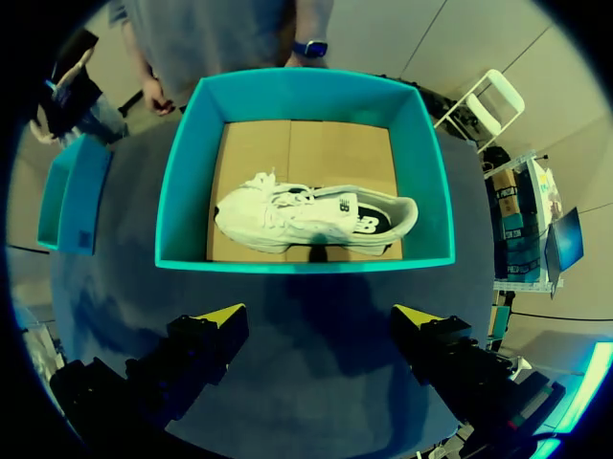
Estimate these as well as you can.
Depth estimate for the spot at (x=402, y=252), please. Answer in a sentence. From the viewpoint of this photo, the spot at (x=402, y=252) is 0.355 m away.
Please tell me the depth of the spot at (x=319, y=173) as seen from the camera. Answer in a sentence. From the look of it, the spot at (x=319, y=173) is 0.355 m from the camera.
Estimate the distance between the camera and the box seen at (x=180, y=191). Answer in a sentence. In camera coordinates, the box seen at (x=180, y=191) has a depth of 0.224 m.
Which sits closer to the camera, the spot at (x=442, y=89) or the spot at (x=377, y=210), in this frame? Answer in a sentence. Of the spot at (x=377, y=210) and the spot at (x=442, y=89), the one nearer the lens is the spot at (x=377, y=210).
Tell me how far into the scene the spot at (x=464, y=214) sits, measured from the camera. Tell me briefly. The camera depth at the spot at (x=464, y=214) is 0.391 m.
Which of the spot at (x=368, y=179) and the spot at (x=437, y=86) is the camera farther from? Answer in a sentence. Between the spot at (x=368, y=179) and the spot at (x=437, y=86), the one lying at greater depth is the spot at (x=437, y=86).
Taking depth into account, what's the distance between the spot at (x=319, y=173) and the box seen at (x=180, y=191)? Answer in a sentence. A straight line from the spot at (x=319, y=173) to the box seen at (x=180, y=191) would be 0.237 m long.
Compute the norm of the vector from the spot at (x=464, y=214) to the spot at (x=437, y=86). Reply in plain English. Straight-line distance, the spot at (x=464, y=214) to the spot at (x=437, y=86): 1.803 m.
